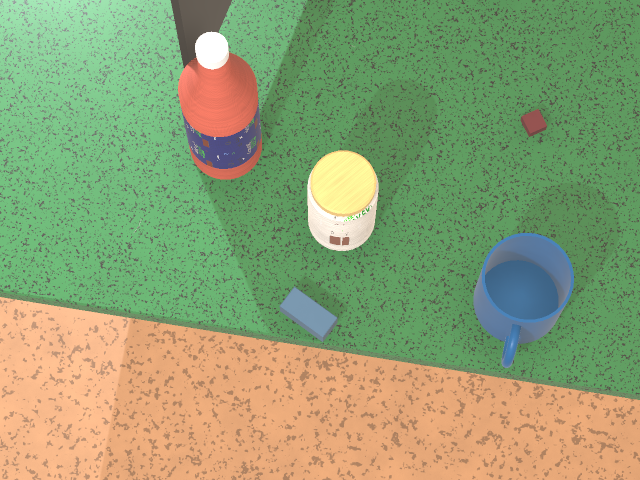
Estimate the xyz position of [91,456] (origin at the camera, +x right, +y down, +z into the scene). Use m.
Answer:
(-0.316, 0.300, 2.758)

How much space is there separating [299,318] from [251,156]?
17.4 centimetres

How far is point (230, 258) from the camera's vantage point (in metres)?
2.060

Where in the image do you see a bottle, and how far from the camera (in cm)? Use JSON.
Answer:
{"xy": [220, 109], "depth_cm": 188.2}

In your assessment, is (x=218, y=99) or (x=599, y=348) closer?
(x=218, y=99)

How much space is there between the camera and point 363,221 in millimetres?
1966

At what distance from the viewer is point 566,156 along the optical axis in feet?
6.849

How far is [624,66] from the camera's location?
6.930 ft

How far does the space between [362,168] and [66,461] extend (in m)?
0.987

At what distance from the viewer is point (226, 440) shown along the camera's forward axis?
9.067 ft

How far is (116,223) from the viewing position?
6.786 feet

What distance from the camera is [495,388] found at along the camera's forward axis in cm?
278.3

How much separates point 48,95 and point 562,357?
604 millimetres

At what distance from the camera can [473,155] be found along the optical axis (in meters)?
2.088

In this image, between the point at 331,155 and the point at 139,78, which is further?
the point at 139,78

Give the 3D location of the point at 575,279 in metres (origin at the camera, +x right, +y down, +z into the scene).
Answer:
(0.264, 0.041, 2.055)

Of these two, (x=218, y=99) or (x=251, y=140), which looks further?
(x=251, y=140)

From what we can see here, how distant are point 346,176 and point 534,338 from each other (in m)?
0.268
